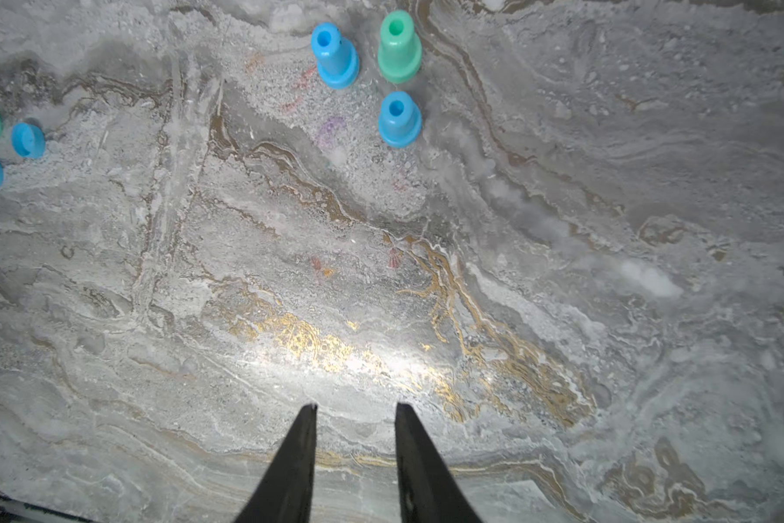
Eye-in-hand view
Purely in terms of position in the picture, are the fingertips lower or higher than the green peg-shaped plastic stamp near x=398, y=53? lower
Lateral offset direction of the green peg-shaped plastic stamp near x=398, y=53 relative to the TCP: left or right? right
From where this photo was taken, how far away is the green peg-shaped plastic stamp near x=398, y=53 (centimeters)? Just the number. 15.9
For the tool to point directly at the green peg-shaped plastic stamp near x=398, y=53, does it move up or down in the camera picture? up
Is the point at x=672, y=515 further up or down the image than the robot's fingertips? down
